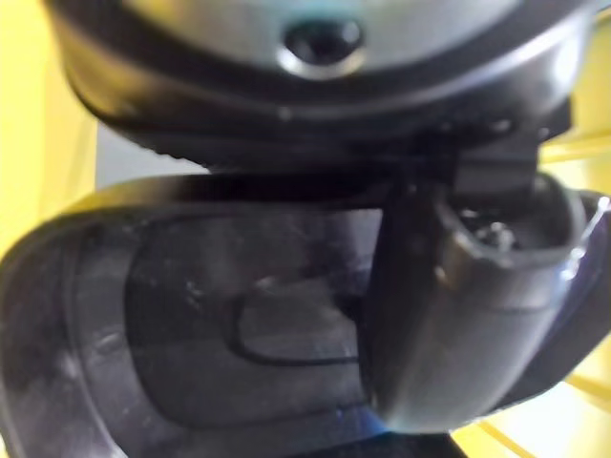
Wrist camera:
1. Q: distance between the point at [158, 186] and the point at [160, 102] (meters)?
~0.027 m
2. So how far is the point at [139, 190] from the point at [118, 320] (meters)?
It's about 0.051 m.
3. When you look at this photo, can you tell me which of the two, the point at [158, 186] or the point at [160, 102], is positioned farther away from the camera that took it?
The point at [158, 186] is the more distant one.
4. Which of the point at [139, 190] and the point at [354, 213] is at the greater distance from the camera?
The point at [354, 213] lies farther out.
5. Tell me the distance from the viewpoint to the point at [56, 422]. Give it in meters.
It's about 0.079 m away.
